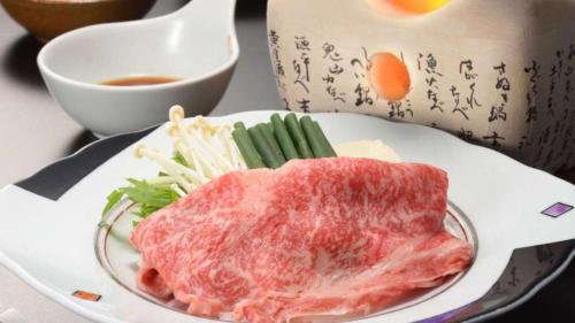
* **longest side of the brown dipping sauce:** 4 cm
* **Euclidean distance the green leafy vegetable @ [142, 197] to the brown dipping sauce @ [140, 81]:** 18 cm
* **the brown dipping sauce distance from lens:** 83 cm
